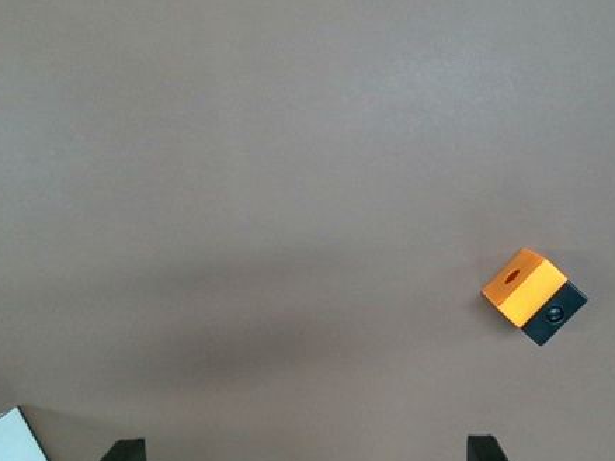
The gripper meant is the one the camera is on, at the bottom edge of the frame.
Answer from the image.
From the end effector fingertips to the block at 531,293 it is 17.4 inches.
